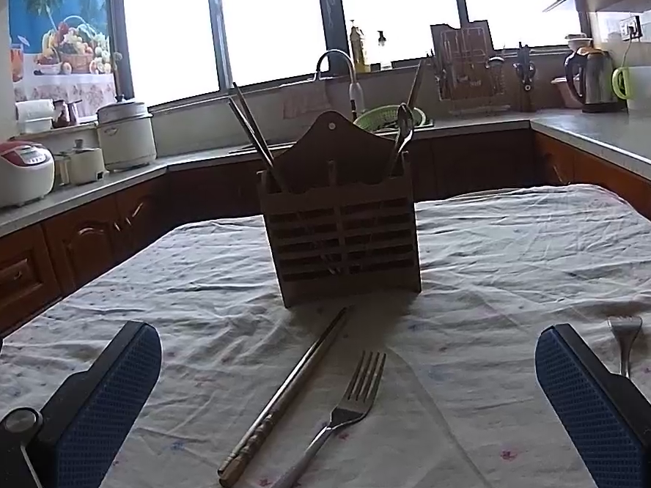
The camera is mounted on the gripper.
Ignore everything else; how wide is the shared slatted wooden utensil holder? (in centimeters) approximately 14.4 centimetres
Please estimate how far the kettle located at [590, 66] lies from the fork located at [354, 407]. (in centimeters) approximately 158.2 centimetres
